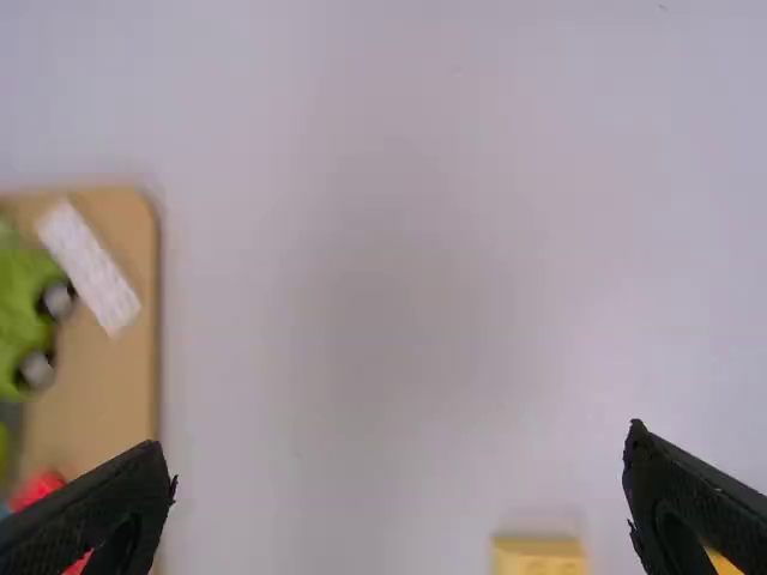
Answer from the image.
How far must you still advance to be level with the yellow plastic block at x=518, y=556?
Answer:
about 8.9 cm
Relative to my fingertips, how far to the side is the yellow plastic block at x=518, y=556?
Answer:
right: 6.5 cm
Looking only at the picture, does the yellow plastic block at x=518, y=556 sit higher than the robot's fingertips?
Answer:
no
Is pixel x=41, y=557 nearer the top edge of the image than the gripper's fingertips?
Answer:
no
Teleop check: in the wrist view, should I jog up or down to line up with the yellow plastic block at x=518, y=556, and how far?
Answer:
down: 16.1 cm
